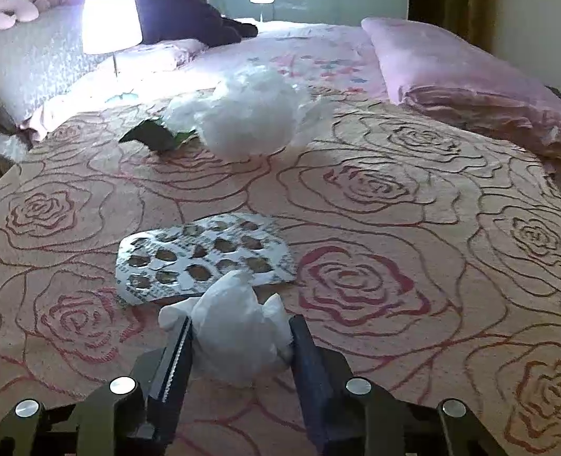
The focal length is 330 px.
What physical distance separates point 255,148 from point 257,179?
0.024 meters

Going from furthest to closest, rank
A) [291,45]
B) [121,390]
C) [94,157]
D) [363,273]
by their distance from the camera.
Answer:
1. [291,45]
2. [94,157]
3. [363,273]
4. [121,390]

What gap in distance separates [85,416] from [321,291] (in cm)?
12.7

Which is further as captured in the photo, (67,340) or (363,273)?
(363,273)

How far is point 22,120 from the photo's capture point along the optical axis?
74.0 centimetres

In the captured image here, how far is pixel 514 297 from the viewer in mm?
161

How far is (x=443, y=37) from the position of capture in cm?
126.9

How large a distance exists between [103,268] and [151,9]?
1.542m

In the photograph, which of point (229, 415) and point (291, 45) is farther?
point (291, 45)

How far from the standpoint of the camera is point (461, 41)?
1.299m

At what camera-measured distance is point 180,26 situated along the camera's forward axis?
126.4 cm

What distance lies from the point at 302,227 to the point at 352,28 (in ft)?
7.015

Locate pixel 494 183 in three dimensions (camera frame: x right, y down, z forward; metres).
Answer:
(0.200, -0.044, 0.253)

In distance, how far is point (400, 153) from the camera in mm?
274

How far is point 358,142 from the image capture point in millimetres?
282

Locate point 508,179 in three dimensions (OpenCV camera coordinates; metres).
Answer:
(0.227, -0.050, 0.261)

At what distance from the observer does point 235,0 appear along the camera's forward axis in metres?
2.852
